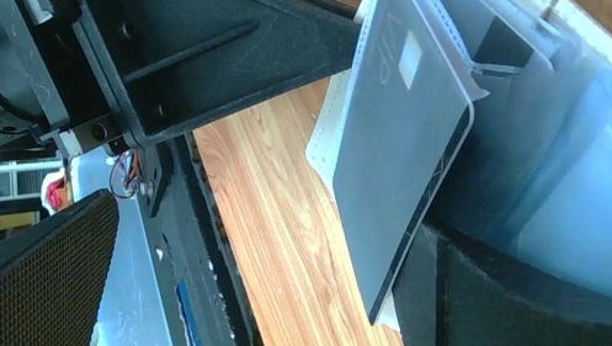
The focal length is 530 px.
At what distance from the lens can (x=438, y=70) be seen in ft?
0.376

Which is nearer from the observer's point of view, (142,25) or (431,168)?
(431,168)

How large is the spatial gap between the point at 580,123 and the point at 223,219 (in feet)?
0.730

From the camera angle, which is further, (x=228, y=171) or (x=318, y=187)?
(x=228, y=171)

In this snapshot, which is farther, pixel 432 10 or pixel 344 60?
pixel 344 60

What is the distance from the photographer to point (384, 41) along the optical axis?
141 mm

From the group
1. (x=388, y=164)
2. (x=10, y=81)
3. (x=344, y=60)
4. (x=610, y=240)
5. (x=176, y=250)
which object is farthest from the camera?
(x=176, y=250)

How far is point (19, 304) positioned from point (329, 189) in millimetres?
130

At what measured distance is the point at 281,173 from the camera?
9.35 inches

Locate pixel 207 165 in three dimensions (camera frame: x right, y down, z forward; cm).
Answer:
(-6.1, -0.5, 32.1)

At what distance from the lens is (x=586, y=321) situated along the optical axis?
0.060 metres

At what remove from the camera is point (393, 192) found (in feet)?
0.446

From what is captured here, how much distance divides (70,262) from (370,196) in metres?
0.079

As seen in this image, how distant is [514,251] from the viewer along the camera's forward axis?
0.410 ft

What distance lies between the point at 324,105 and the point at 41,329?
4.95 inches

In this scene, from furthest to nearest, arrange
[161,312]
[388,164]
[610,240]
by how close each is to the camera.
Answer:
1. [161,312]
2. [388,164]
3. [610,240]

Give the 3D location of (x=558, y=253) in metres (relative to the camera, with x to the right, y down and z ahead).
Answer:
(0.053, 0.016, 0.116)

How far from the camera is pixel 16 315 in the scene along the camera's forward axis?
8.9 cm

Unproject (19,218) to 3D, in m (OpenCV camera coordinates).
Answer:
(-2.349, 0.374, 4.206)

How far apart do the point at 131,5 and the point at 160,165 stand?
22.2 cm

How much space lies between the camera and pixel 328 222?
8.15 inches

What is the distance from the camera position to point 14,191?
13.711ft
